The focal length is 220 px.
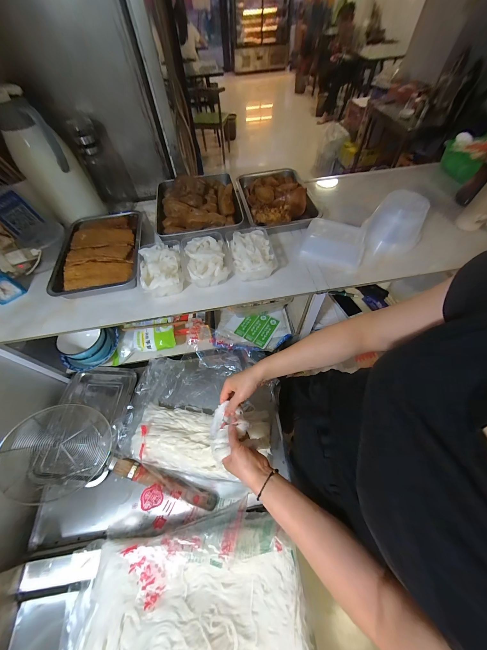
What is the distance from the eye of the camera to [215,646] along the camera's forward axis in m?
0.342

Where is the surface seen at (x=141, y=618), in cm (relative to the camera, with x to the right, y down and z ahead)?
(-16.5, 47.6, 35.9)

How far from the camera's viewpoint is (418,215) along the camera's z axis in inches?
19.69

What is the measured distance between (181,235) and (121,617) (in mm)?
745

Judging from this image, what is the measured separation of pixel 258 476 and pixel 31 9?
1050mm

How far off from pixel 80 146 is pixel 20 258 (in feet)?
1.060

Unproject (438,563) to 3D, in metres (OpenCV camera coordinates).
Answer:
(0.138, 0.169, 0.157)

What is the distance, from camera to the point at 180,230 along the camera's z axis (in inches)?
24.57

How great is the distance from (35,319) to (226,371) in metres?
0.496

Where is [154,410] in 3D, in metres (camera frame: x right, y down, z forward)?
(-0.249, 0.241, 0.621)

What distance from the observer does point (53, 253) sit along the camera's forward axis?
62.8 centimetres

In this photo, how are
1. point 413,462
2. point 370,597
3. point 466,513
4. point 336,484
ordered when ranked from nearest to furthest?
point 466,513
point 413,462
point 370,597
point 336,484

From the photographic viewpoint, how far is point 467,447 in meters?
0.171

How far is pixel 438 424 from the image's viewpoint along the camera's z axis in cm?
19.0

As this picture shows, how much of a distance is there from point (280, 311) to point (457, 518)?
2.129 ft

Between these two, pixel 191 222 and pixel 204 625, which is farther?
pixel 191 222

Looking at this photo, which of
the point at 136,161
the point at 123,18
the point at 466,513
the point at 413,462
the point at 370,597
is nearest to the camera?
the point at 466,513

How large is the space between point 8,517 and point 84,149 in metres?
0.920

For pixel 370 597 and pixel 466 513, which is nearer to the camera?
pixel 466 513

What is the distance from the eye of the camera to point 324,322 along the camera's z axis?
754 mm

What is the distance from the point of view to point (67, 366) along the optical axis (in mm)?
662

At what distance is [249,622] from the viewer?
1.192 feet

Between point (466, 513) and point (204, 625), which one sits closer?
point (466, 513)
